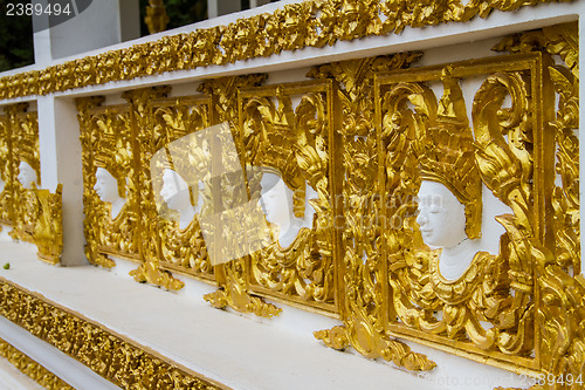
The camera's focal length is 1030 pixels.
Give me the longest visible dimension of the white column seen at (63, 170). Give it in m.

In the real world, the longest dimension of the white column seen at (63, 170) is about 0.51 m.

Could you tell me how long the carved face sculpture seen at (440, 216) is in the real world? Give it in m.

The maximum extent of the carved face sculpture seen at (440, 216) is roughly 0.12 m.

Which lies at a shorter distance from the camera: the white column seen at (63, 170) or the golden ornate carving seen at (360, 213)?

Comparing the white column seen at (63, 170) and the golden ornate carving seen at (360, 213), the smaller distance from the camera belongs to the golden ornate carving.

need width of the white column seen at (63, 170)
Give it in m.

The white column seen at (63, 170) has a width of 0.12 m.

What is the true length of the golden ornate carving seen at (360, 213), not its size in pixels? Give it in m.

Based on the photo, the length of the golden ornate carving seen at (360, 213) is estimated at 0.57 m.

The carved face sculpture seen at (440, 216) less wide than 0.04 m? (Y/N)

N

